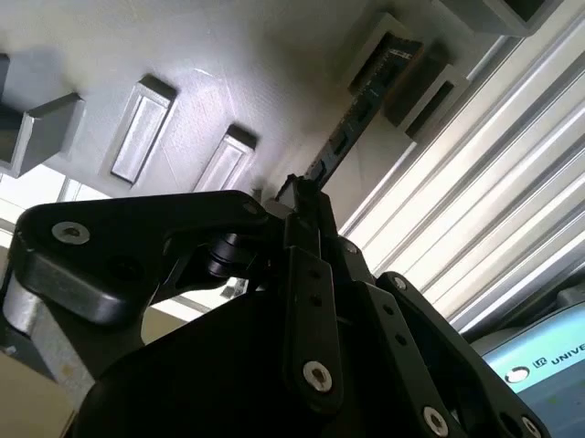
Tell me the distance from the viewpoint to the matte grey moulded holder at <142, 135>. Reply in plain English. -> Looking through the camera, the matte grey moulded holder at <142, 135> is about 19 cm away.
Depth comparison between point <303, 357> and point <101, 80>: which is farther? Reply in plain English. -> Of point <303, 357> and point <101, 80>, the more remote from the camera is point <101, 80>.
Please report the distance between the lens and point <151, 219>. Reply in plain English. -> The depth at point <151, 219> is 9 cm.
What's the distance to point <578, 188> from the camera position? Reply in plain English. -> The depth at point <578, 188> is 23 cm.
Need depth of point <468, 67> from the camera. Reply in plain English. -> From the lens, point <468, 67> is about 18 cm away.
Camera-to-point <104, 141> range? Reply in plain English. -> Seen from the camera, point <104, 141> lies at a depth of 19 cm.
